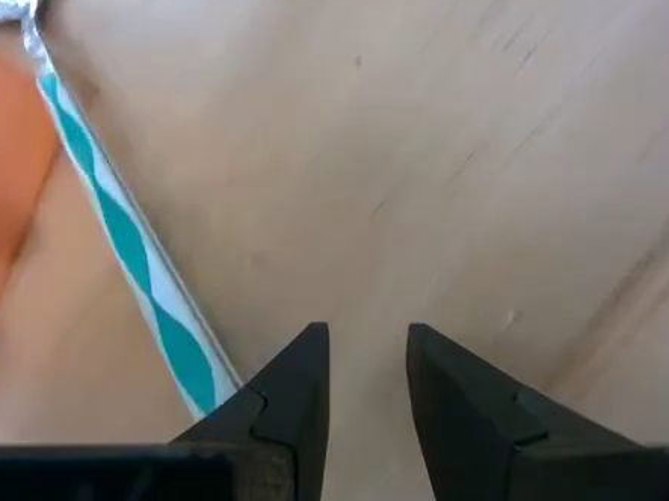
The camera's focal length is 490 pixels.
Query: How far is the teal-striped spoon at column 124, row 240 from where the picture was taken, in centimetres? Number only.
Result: 12.6
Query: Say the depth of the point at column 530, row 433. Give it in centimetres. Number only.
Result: 6.1
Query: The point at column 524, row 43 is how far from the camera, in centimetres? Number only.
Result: 11.0
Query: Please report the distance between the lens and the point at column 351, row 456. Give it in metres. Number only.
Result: 0.121
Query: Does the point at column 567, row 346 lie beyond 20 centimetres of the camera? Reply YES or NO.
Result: NO
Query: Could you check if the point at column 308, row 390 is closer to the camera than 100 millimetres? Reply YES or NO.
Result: YES
